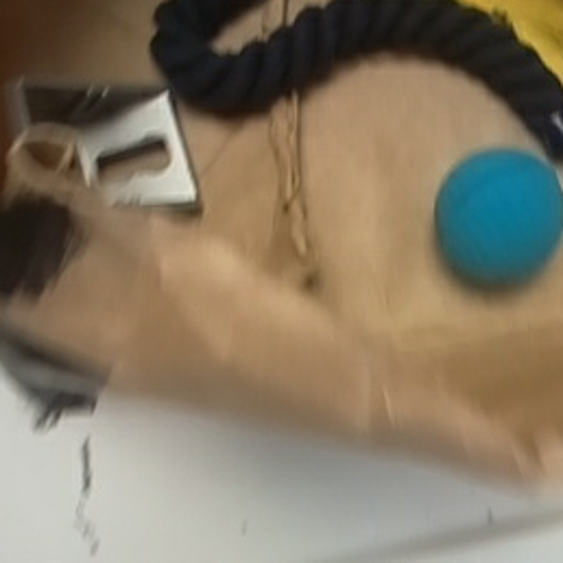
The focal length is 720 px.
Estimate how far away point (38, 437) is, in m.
0.23
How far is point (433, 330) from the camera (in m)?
0.24
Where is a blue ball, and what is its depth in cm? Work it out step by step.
Location: (498, 212)
Endpoints: (490, 152), (512, 285)
Size in pixels = √((512 - 490)² + (285 - 152)²) = 135 px
Real size ≈ 4.4 cm
Depth = focal length · real size / size in pixels = 720 · 4.4 / 135 = 23.5 cm
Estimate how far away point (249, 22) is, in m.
0.25
